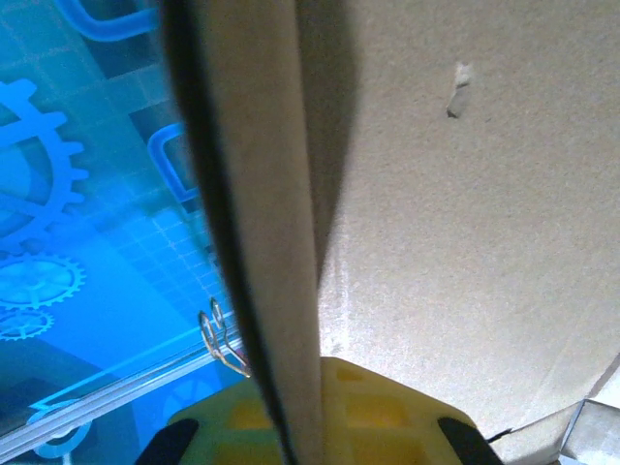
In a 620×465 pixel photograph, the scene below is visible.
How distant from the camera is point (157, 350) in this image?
0.789m

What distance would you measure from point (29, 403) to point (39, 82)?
26.88 inches

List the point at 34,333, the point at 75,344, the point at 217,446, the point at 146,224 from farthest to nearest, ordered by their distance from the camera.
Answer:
the point at 75,344, the point at 34,333, the point at 146,224, the point at 217,446

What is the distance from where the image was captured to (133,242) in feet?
1.731

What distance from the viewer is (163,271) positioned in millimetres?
605

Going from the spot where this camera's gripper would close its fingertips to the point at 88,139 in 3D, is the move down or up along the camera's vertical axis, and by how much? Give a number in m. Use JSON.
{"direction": "up", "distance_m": 0.134}

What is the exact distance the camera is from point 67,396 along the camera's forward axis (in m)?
0.773

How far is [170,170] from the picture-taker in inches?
18.18

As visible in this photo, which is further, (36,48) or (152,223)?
(152,223)

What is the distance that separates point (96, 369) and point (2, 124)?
558 millimetres

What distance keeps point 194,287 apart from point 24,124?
38.4 cm

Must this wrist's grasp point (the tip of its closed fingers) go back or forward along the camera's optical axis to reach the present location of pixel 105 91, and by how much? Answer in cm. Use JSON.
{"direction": "forward", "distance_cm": 26.6}

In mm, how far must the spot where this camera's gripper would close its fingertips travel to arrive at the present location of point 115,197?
443

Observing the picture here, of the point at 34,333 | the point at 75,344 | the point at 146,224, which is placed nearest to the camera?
the point at 146,224

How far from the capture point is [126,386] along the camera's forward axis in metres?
0.806

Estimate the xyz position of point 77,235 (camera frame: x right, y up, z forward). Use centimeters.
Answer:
(-29.7, 0.1, 47.6)

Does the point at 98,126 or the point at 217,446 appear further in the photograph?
the point at 98,126

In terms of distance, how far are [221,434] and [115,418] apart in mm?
909

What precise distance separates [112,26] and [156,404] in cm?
74.4

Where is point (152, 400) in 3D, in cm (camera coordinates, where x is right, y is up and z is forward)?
(-34.2, -35.4, 81.0)

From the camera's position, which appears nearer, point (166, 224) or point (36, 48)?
point (36, 48)

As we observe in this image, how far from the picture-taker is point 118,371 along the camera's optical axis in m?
0.786

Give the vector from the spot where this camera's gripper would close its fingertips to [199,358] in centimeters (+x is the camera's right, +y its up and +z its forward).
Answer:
(-24.8, -23.4, 73.5)

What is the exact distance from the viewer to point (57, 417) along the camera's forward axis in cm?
77.8

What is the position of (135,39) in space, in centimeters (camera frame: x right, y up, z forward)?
(-15.8, 17.6, 33.6)

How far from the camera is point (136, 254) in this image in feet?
1.796

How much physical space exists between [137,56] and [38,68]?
0.263ft
